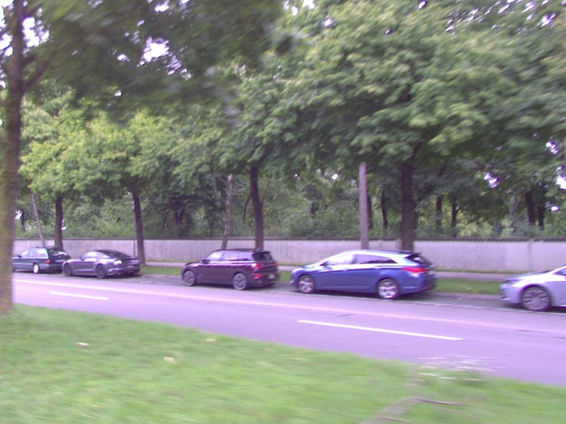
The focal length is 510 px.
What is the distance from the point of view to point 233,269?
18691 mm

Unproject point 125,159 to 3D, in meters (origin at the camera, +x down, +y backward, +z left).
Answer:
(-2.54, -24.53, 7.75)

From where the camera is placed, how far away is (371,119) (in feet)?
54.8

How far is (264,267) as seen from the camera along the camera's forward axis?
1876 centimetres

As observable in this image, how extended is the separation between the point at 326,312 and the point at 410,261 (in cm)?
454

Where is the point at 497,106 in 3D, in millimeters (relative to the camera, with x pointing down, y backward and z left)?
(-3087, -16916, -6372)

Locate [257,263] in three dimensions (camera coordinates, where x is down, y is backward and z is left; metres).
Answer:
(1.81, -18.56, 0.95)

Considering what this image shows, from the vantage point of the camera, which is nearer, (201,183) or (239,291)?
(239,291)

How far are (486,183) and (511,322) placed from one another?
25931 mm

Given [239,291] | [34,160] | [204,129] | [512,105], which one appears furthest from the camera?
[34,160]

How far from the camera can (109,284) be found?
21.6 m

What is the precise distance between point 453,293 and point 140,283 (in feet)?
41.2

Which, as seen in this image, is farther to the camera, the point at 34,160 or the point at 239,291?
the point at 34,160

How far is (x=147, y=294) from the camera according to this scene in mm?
16510

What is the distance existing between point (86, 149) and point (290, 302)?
13832 millimetres

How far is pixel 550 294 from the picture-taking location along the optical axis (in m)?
13.9

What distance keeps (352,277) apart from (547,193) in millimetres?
37108

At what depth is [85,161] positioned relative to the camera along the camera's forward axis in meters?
22.6

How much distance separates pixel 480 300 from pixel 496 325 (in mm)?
5470

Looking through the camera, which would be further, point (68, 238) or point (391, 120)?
point (68, 238)

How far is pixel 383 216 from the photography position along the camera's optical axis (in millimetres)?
59726

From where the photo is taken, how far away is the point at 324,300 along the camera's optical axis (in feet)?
52.7

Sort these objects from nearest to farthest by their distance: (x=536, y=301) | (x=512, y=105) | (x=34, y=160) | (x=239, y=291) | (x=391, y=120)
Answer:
1. (x=536, y=301)
2. (x=512, y=105)
3. (x=391, y=120)
4. (x=239, y=291)
5. (x=34, y=160)
